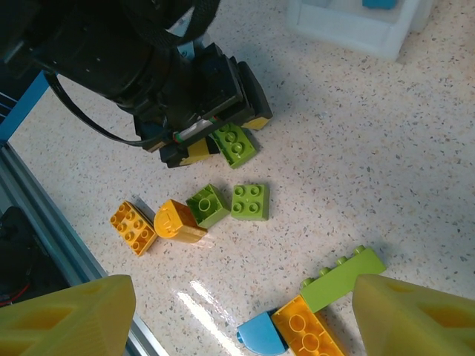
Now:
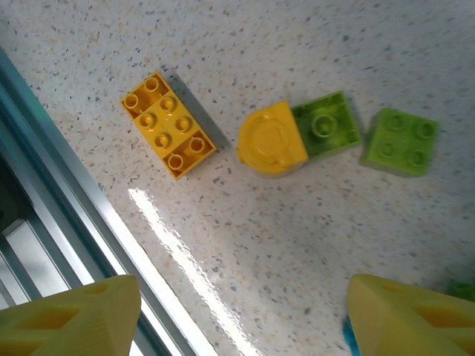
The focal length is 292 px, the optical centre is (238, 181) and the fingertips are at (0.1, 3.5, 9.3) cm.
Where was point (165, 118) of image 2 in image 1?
[129, 223]
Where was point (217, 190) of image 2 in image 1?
[166, 258]
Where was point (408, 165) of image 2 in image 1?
[251, 213]
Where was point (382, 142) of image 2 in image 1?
[234, 204]
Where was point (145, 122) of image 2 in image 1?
[121, 228]
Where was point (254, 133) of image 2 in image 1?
[158, 219]
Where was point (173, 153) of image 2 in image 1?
[135, 241]
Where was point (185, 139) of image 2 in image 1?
[140, 232]
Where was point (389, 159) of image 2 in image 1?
[241, 213]
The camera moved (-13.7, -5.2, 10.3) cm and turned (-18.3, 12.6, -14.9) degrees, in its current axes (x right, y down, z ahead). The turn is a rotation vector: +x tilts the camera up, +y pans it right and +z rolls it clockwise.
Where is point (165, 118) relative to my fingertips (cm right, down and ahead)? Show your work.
Match in image 1: (129, 223)
Lens distortion: small
Without the rotation = (129, 223) rotated by (18.3, -12.6, 14.9) degrees = (49, 86)
Parallax in x = 49 − 165 = -116 px
Pixels from centre = 49 − 238 = -189 px
Depth = (focal length × move right − pixels from centre × move ahead) ÷ parallax = (292 × (-13.7) − (-189) × 10.3) ÷ (-116) = (-4000.4 − (-1946.7)) ÷ (-116) = -2053.7 ÷ (-116) = 17.7 cm
Right of the camera = (x − centre x) × depth ÷ focal length = (165 − 238) × 17.7 ÷ 292 = -4.4 cm
Down from the camera = (y − centre y) × depth ÷ focal length = (118 − 181) × 17.7 ÷ 292 = -3.8 cm
Offset = (right, down, depth) − fingertips = (-4.4, -3.8, 17.7) − (0.1, 3.5, 9.3) = (-4.5, -7.3, 8.4) cm
Between the fingers? no
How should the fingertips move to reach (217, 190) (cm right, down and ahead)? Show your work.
Match in image 1: (166, 258)
Lens distortion: small
Without the rotation = (166, 258) rotated by (18.3, -12.6, 14.9) degrees = (89, 135)
Parallax in x = 89 − 217 = -128 px
Pixels from centre = 89 − 238 = -149 px
Depth = (focal length × move right − pixels from centre × move ahead) ÷ parallax = (292 × (-13.7) − (-149) × 10.3) ÷ (-128) = (-4000.4 − (-1534.7)) ÷ (-128) = -2465.7 ÷ (-128) = 19.3 cm
Right of the camera = (x − centre x) × depth ÷ focal length = (217 − 238) × 19.3 ÷ 292 = -1.4 cm
Down from the camera = (y − centre y) × depth ÷ focal length = (190 − 181) × 19.3 ÷ 292 = 0.6 cm
Offset = (right, down, depth) − fingertips = (-1.4, 0.6, 19.3) − (0.1, 3.5, 9.3) = (-1.5, -2.9, 10.0) cm
Between the fingers? no
